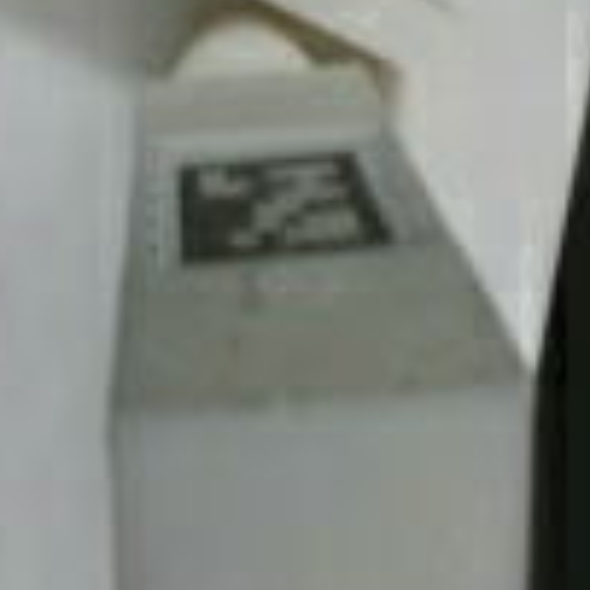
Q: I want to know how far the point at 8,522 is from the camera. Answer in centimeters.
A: 17 cm
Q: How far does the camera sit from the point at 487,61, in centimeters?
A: 14 cm
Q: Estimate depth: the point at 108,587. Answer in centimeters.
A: 17 cm
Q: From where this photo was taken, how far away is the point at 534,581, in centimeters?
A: 18 cm
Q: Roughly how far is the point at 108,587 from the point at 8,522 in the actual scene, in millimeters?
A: 19 mm
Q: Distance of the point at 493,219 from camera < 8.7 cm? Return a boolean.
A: false
